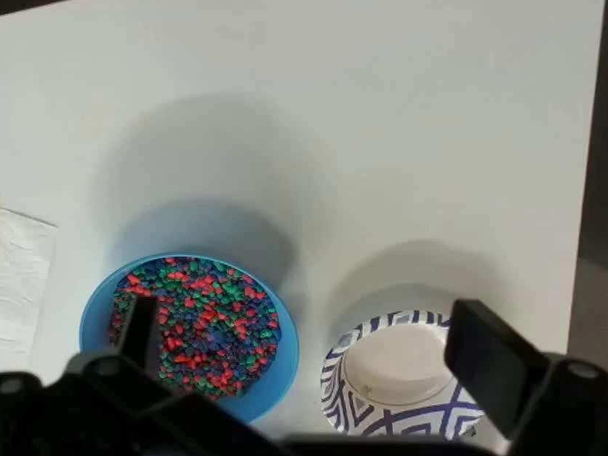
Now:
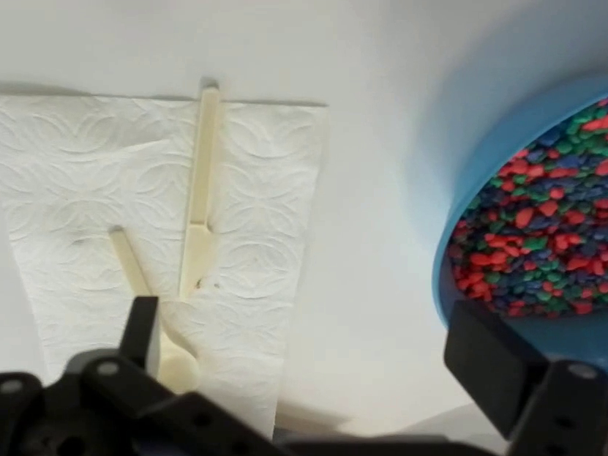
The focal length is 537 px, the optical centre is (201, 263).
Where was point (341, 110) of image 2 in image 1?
[65, 231]
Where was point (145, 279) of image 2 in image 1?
out of view
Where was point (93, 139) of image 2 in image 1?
out of view
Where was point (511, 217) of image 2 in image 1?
hidden
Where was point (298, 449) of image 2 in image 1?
on the gripper
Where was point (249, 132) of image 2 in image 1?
[10, 228]
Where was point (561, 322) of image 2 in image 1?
hidden
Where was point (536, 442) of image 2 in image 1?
on the gripper
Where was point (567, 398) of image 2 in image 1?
on the gripper
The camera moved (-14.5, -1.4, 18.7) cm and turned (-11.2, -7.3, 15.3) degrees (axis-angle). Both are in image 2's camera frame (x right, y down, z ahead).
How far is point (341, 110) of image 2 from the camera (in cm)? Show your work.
Same point in image 1: (65, 231)
Lens distortion: small
Without the rotation = (65, 231) rotated by (11.2, 7.3, -15.3) degrees = (115, 155)
Shift in x = 115 − 341 = -226 px
Pixels from centre = 115 − 201 = -86 px
Depth = (focal length × move right − pixels from centre × move ahead) ÷ shift = (537 × (-14.5) − (-86) × 18.7) ÷ (-226) = (-7786.5 − (-1608.2)) ÷ (-226) = -6178.3 ÷ (-226) = 27.3 cm
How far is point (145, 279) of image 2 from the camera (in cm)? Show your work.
Same point in image 1: out of view, so can't triangulate
Estimated depth ≈ 35.0 cm
